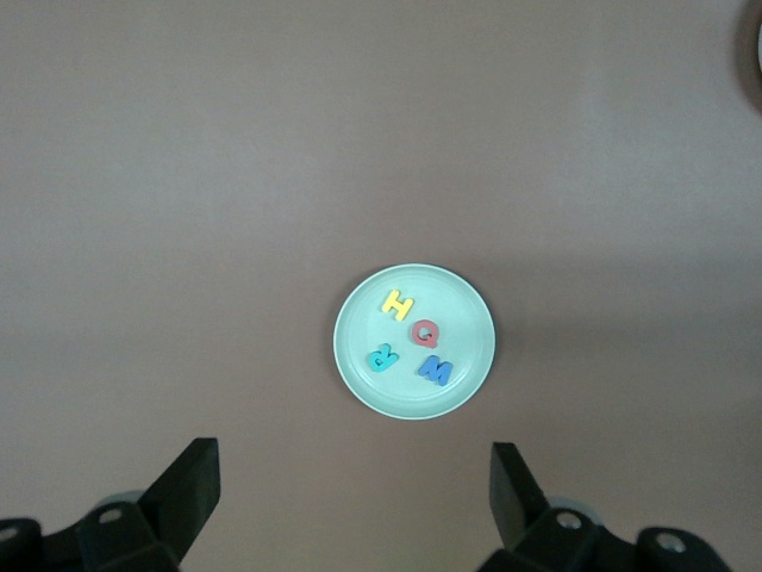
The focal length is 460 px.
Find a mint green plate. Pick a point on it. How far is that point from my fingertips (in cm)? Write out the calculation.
Where the fingertips would meet: pixel (355, 465), depth ≈ 16.4 cm
Mint green plate: pixel (413, 384), depth ≈ 60.0 cm
Ahead = object depth - fingertip depth = 60.0 - 16.4 = 43.6 cm
Right of the fingertips ≈ 4.8 cm
Down from the fingertips ≈ 5.9 cm
Straight-line distance = √(ahead² + right² + down²) = √(43.6² + 4.8² + 5.9²) = 44.3 cm
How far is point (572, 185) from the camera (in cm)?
56.6
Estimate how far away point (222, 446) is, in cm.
62.1
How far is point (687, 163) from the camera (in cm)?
56.3
